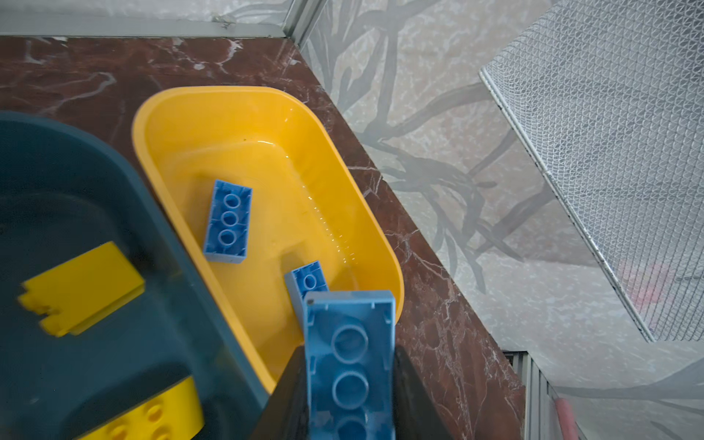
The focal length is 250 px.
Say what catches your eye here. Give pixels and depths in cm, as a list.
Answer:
- blue lego (349, 366): 8.2 cm
- yellow container (248, 125): 25.8 cm

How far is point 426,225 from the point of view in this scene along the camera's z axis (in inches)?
19.28

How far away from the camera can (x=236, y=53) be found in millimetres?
317

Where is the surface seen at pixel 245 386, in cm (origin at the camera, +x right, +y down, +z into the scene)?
(-6.3, 9.4, 14.8)

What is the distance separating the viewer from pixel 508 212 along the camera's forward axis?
1.314 ft

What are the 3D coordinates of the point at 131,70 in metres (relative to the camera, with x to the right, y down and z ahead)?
(-0.206, -0.131, 0.232)

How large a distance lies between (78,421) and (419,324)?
0.33 metres

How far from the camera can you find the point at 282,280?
0.798 ft

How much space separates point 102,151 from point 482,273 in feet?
1.75

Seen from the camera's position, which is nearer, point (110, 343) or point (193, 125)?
point (110, 343)

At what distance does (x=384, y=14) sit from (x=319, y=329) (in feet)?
1.42

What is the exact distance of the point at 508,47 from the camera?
0.28 meters

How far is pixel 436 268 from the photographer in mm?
415

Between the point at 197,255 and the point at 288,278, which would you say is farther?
the point at 288,278

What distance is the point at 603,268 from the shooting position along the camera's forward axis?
26.2 cm

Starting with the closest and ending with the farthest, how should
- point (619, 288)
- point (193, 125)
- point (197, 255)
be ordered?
point (197, 255)
point (193, 125)
point (619, 288)

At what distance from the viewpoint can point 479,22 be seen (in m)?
0.32

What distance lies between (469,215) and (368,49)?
1.027 feet
